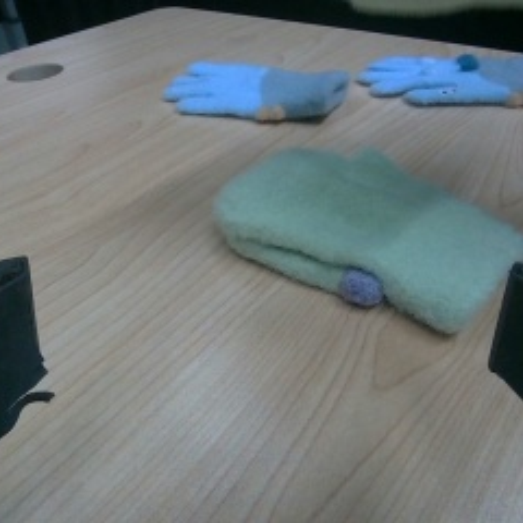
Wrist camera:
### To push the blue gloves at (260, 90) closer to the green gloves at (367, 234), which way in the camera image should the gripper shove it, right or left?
right

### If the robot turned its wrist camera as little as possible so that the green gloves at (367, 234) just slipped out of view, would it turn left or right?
left

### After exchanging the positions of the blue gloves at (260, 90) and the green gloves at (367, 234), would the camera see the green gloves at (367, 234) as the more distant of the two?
yes

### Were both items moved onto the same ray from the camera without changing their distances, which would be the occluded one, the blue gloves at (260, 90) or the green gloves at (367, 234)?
the blue gloves

